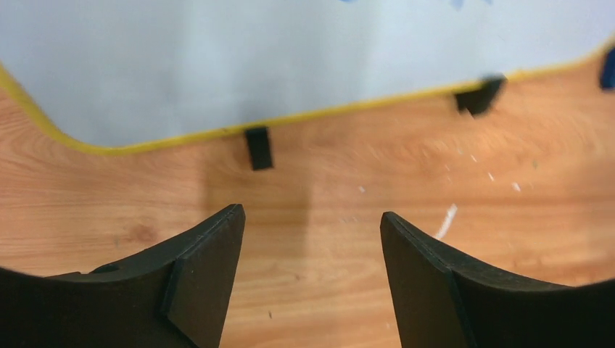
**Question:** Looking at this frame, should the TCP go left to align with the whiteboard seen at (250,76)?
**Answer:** Yep.

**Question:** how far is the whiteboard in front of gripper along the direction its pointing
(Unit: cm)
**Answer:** 4.9 centimetres.

